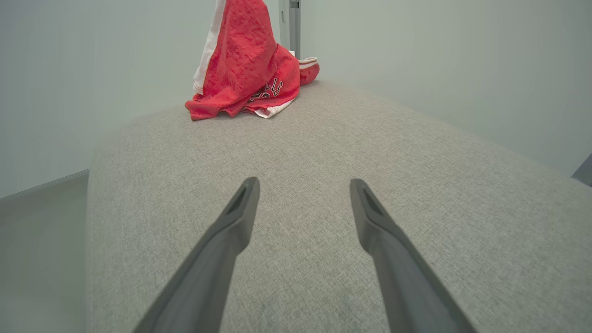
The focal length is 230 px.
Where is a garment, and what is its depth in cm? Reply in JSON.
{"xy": [247, 64], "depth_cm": 32.2}
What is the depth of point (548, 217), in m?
0.186
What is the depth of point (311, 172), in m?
0.241
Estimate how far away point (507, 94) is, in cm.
48.0
